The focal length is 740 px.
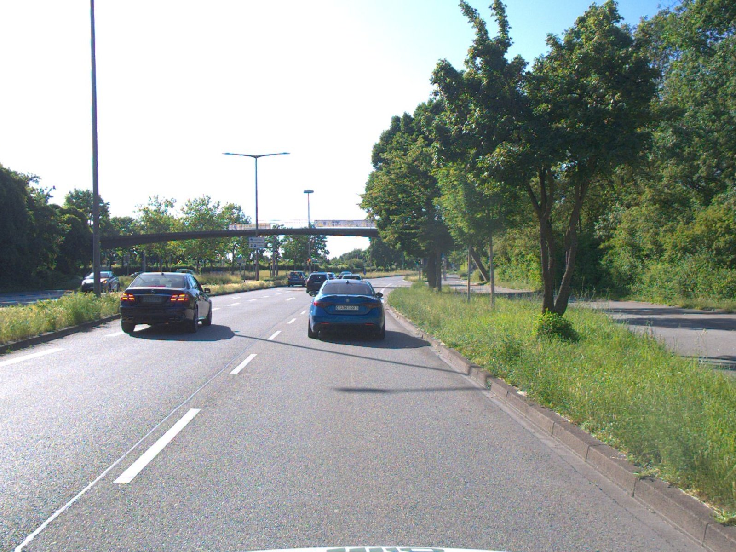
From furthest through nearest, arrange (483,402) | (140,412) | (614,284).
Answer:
1. (614,284)
2. (483,402)
3. (140,412)

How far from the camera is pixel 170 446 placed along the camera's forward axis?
658 centimetres

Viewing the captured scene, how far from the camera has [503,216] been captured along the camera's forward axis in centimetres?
2509

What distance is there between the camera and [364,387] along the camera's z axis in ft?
34.2

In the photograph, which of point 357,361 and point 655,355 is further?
point 357,361

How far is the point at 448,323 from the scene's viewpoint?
1841 cm

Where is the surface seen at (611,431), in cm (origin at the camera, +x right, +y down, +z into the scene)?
(212, 129, 657)

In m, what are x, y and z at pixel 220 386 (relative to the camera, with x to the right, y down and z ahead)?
(-2.05, 1.46, 10.24)

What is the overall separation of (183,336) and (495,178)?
847 centimetres

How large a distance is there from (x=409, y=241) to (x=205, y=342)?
34455mm

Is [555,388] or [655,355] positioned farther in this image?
[655,355]

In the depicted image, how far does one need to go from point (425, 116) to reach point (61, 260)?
6781 centimetres

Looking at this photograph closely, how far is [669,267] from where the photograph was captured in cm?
2918

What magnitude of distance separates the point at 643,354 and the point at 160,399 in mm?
6796

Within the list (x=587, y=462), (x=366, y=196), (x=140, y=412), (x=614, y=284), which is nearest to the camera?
(x=587, y=462)

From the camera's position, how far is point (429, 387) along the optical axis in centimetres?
1064

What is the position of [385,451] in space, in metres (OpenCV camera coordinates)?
(0.15, 1.51, 6.72)

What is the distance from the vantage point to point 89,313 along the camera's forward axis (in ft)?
68.9

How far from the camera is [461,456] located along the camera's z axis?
656 cm

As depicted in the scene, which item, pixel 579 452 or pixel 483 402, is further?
pixel 483 402

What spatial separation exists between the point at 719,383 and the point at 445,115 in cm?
836

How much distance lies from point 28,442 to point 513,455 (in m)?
4.42

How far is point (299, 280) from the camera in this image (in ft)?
253
